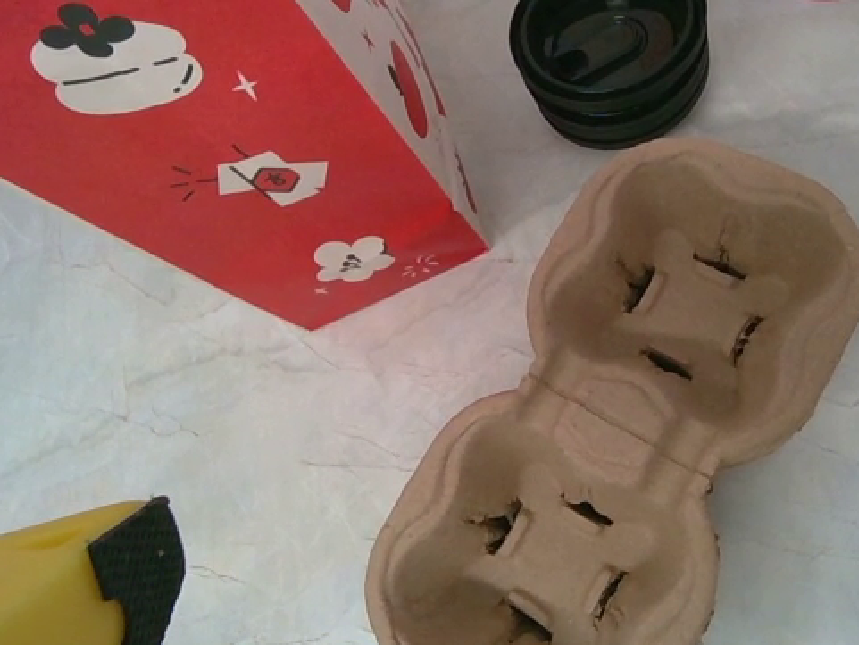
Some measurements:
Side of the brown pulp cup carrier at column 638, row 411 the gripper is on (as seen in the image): left
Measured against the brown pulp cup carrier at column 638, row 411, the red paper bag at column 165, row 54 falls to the left in the image.
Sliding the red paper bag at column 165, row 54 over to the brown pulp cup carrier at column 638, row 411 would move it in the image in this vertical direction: down.
